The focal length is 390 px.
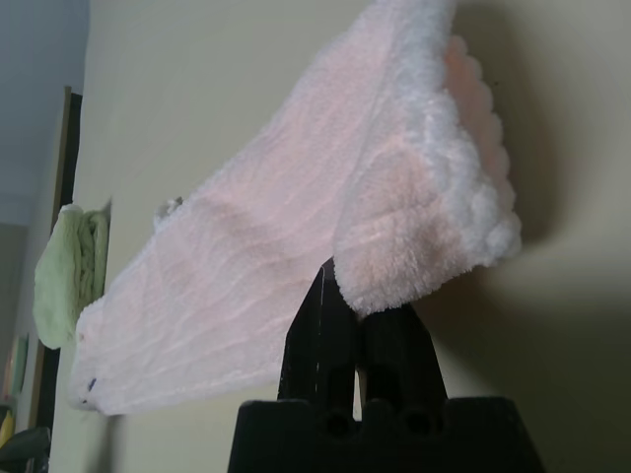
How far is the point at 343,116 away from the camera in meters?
0.150

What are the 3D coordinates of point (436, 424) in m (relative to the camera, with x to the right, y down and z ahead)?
(0.021, 0.031, 0.064)

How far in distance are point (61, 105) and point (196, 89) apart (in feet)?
4.315

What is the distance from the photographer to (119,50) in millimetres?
673

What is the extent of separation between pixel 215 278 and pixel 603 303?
0.570ft

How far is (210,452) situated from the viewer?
23.1 cm

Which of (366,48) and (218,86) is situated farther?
(218,86)

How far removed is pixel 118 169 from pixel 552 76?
54.2cm

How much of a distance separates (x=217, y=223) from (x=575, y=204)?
16.7 centimetres

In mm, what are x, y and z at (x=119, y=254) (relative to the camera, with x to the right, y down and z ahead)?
(-226, 21, 458)

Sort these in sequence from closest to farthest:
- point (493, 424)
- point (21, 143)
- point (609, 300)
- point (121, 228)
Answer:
point (493, 424)
point (609, 300)
point (121, 228)
point (21, 143)

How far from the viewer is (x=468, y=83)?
10.2 centimetres

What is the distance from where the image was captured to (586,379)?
9.8cm

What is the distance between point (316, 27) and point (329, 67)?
0.073 metres

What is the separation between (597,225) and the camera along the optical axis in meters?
0.100

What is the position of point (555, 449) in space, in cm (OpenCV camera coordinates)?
(6.4, 5.6, 10.0)

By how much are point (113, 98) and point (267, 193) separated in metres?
0.601

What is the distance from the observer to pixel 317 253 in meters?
0.156

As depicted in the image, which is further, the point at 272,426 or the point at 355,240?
the point at 355,240

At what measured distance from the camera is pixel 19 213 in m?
1.942

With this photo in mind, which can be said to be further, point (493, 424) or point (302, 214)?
point (302, 214)

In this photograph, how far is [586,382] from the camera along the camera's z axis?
98 mm

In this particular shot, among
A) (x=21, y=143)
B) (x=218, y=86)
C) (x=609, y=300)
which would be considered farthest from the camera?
(x=21, y=143)
